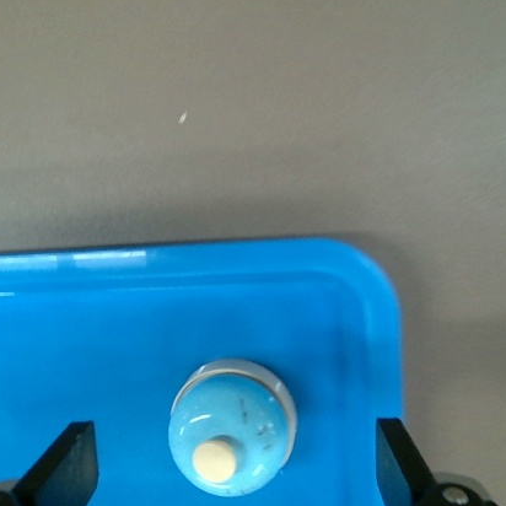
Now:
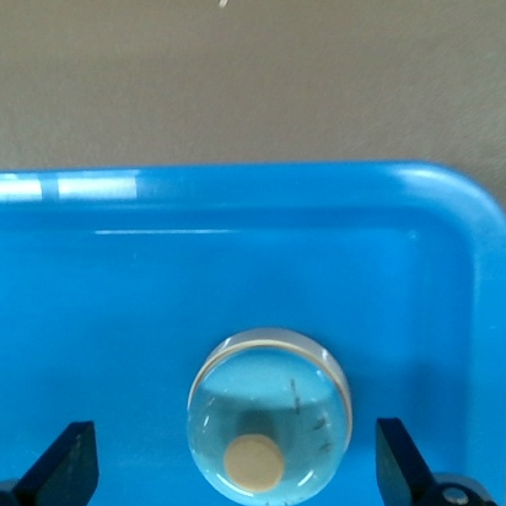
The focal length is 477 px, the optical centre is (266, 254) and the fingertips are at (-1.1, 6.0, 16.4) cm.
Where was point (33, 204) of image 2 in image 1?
[50, 273]
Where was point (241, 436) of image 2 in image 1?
[205, 441]
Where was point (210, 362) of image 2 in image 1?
[186, 386]
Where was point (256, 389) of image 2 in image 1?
[216, 406]
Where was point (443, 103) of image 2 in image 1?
[346, 190]
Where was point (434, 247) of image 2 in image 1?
[342, 296]
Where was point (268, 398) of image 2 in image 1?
[224, 413]
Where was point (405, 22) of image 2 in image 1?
[316, 130]
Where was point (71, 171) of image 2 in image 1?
[78, 249]
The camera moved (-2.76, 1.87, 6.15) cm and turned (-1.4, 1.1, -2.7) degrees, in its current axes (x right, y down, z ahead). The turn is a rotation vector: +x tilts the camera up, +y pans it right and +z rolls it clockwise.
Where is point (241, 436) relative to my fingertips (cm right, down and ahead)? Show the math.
Same point in image 1: (205, 441)
Lens distortion: small
With the camera's turn undone = (205, 441) rotated by (1.4, -1.1, 2.7) degrees = (188, 425)
Shift in x = 188 - 241 = -53 px
Pixels from centre = 188 - 266 = -78 px
Depth = (focal length * move right - pixels from centre * move ahead) / shift = (477 * (-2.76) - (-78) * 6.15) / (-53) = (-1316.52 - (-479.7)) / (-53) = -836.82 / (-53) = 15.8 cm
Right of the camera = (x - centre x) * depth / focal length = (241 - 266) * 15.8 / 477 = -0.8 cm
Down from the camera = (y - centre y) * depth / focal length = (436 - 254) * 15.8 / 477 = 6.0 cm
From the fingertips = (right, down, depth) - fingertips = (-0.8, 6.0, 15.8) - (-1.1, 6.0, 16.4) = (0.3, 0.0, -0.6) cm
Is that point where the fingertips would close? yes
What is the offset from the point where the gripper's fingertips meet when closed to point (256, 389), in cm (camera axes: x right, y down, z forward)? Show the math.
Same point in image 1: (216, 406)
Lens distortion: small
With the camera's turn undone = (216, 406) rotated by (1.4, -1.1, 2.7) degrees = (200, 391)
Shift in x = 200 - 256 = -56 px
Pixels from centre = 200 - 266 = -66 px
Depth = (focal length * move right - pixels from centre * move ahead) / shift = (477 * (-2.76) - (-66) * 6.15) / (-56) = (-1316.52 - (-405.9)) / (-56) = -910.62 / (-56) = 16.3 cm
Right of the camera = (x - centre x) * depth / focal length = (256 - 266) * 16.3 / 477 = -0.3 cm
Down from the camera = (y - centre y) * depth / focal length = (389 - 254) * 16.3 / 477 = 4.6 cm
From the fingertips = (right, down, depth) - fingertips = (-0.3, 4.6, 16.3) - (-1.1, 6.0, 16.4) = (0.8, -1.4, -0.1) cm
Is that point where the fingertips would close? maybe
